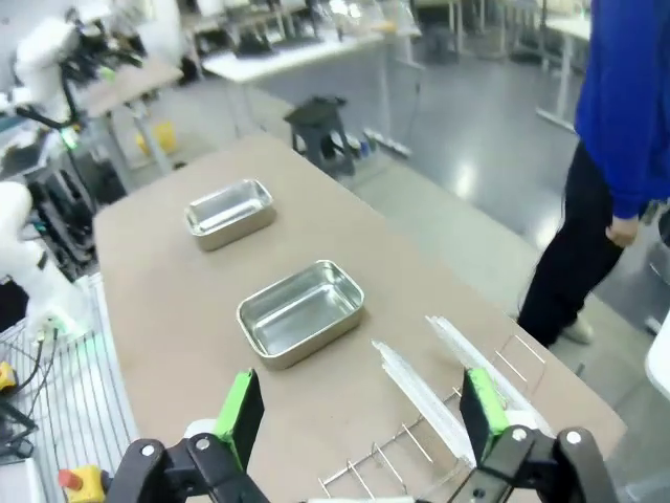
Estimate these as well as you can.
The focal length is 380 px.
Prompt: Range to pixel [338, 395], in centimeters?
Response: It's roughly 52.6 cm from the lens.

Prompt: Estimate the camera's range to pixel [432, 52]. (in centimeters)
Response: Approximately 416.7 cm.

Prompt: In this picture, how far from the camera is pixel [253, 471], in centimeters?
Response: Close to 45.6 cm.

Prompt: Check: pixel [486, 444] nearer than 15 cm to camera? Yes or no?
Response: yes

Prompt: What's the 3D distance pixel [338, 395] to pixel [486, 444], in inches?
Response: Best guess: 17.5 in.

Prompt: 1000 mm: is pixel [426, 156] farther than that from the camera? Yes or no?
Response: yes

